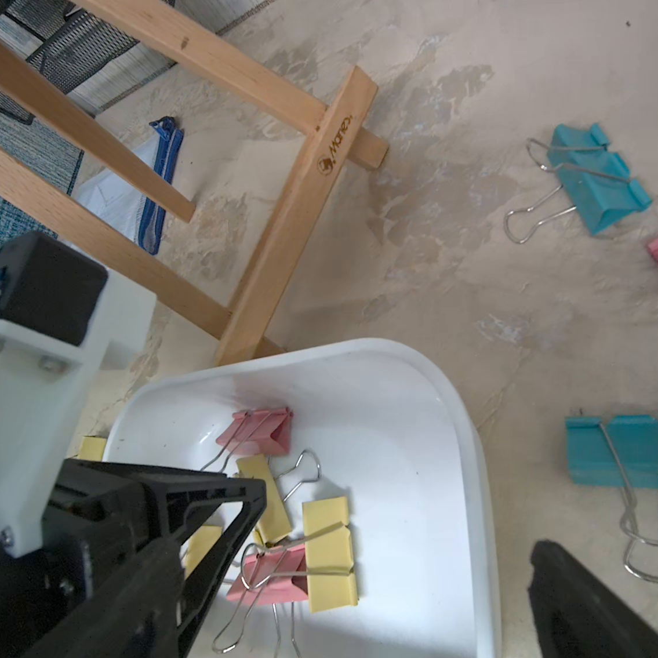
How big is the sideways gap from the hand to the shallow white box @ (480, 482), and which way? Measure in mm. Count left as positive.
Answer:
-44
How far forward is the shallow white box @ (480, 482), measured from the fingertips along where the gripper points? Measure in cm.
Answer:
4.1
